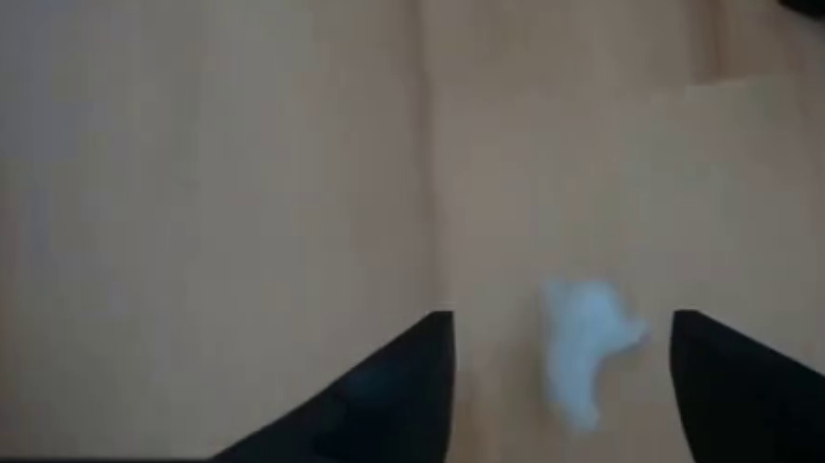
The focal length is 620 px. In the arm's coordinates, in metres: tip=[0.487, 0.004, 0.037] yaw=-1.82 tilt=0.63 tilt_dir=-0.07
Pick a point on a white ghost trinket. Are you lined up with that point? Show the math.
White ghost trinket: at (584, 347)
Spot straight below the gripper: (567, 348)
Gap right in the image ~ 0.004 m
Gap up in the image ~ 0.000 m
Image right, in the arm's axes = (cos(yaw), sin(yaw)) = (cos(-1.82), sin(-1.82)) = (-0.247, -0.969)
Image up, in the arm's axes = (-sin(yaw), cos(yaw)) = (0.969, -0.247)
Move = gap right * image right + gap up * image up = 0.004 * (-0.247, -0.969) + 0.000 * (0.969, -0.247) = (-0.001, -0.004) m
Goal = tip + move = (0.487, 0.004) + (-0.001, -0.004) = (0.486, 0.000) m
Distance to move = sqrt((-0.001)**2 + (-0.004)**2) = 0.004 m
Lined up (within 0.02 m)? 0.004 < 0.02, so yes
